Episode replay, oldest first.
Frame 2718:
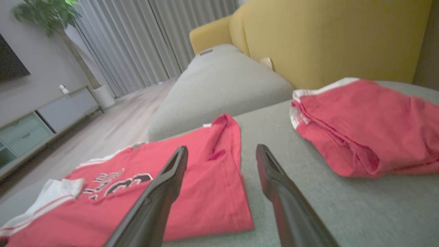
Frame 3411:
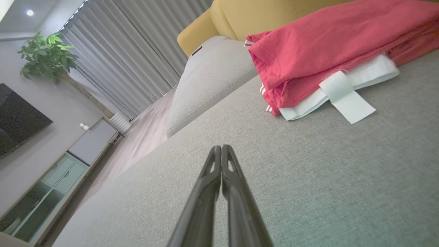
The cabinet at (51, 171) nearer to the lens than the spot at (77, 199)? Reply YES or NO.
YES.
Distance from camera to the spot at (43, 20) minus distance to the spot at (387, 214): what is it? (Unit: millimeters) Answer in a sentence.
Along the depth axis, the spot at (43, 20) lies beyond the spot at (387, 214) by 2756 mm.
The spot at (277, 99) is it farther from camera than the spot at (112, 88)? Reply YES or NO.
NO.
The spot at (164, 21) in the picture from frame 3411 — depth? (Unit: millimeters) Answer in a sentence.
The distance between the camera and the spot at (164, 21) in the picture from frame 3411 comes out to 3133 mm.
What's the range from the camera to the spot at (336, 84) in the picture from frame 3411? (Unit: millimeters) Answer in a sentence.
The picture puts the spot at (336, 84) in the picture from frame 3411 at a depth of 181 mm.
